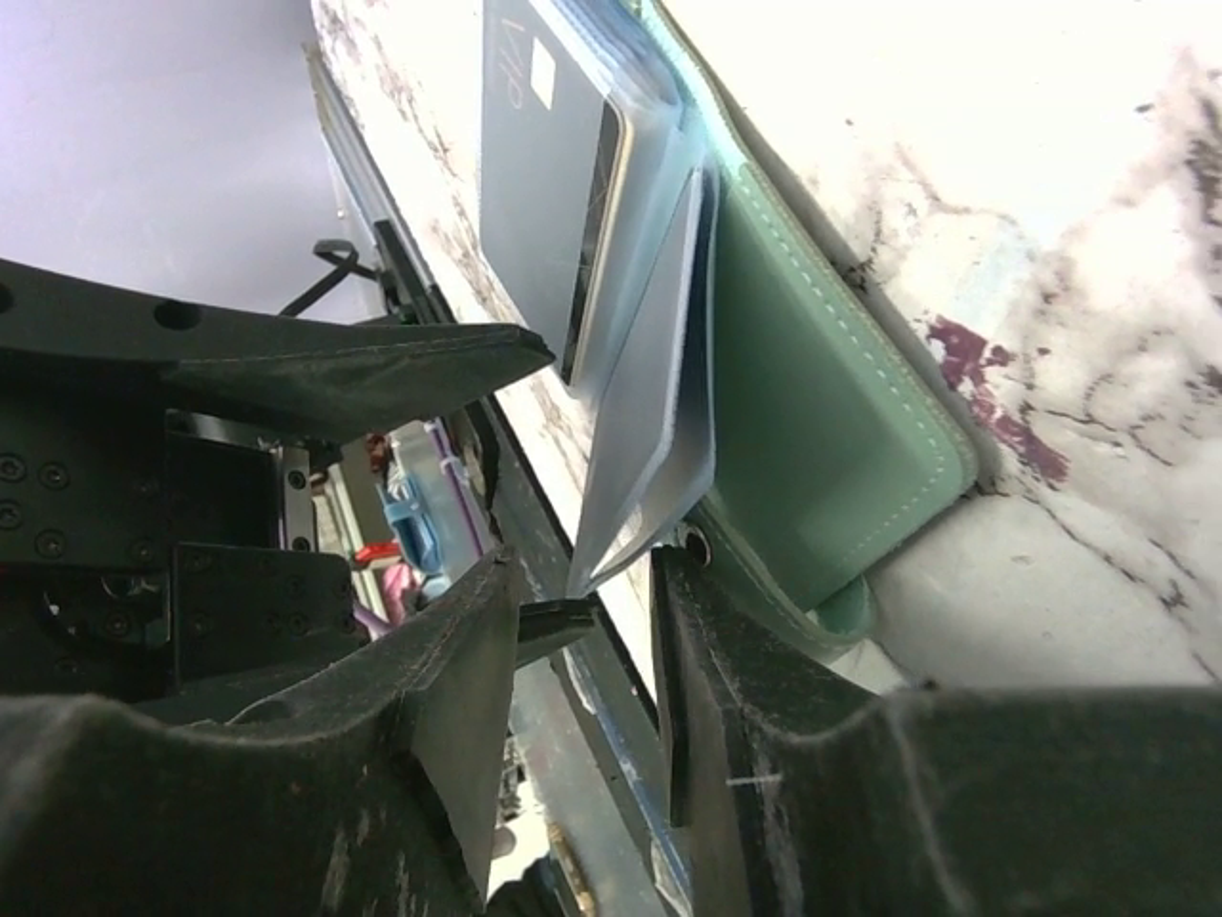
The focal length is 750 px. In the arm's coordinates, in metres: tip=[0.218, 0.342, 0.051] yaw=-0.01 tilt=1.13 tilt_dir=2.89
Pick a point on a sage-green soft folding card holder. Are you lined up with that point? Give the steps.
Sage-green soft folding card holder: at (842, 453)
Where the gripper would land if it went straight down: (618, 551)
Error right in the picture ≈ 0.032 m
Error up in the picture ≈ 0.036 m
Picture right, in the arm's axes = (cos(yaw), sin(yaw)) = (cos(-0.01), sin(-0.01)) = (1.000, -0.010)
Picture up, in the arm's axes = (-sin(yaw), cos(yaw)) = (0.010, 1.000)
Move = error right · picture right + error up · picture up = 0.032 · (1.000, -0.010) + 0.036 · (0.010, 1.000) = (0.032, 0.036) m
Target = tip + move = (0.218, 0.342) + (0.032, 0.036) = (0.250, 0.378) m
Distance to move = √(0.032² + 0.036²) = 0.048 m
Lined up (within 0.02 m)? 0.048 ≥ 0.02, so no
